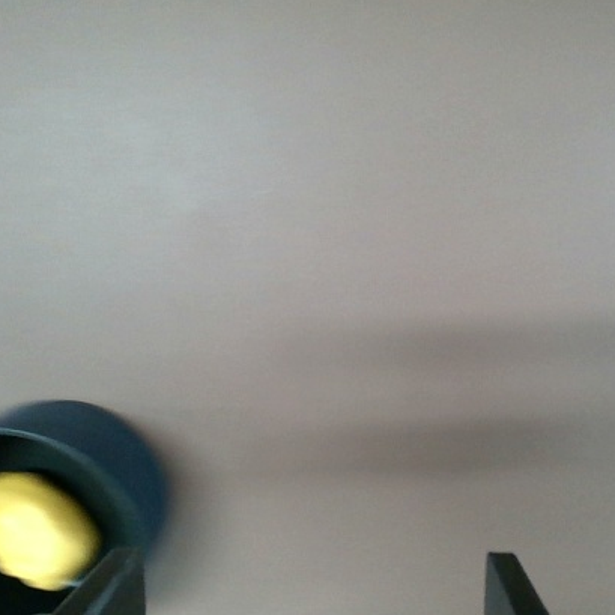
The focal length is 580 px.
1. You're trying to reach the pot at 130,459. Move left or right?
left
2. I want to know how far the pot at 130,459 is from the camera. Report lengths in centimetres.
39.7
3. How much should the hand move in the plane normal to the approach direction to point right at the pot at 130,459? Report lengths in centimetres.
left 14.3; down 3.9
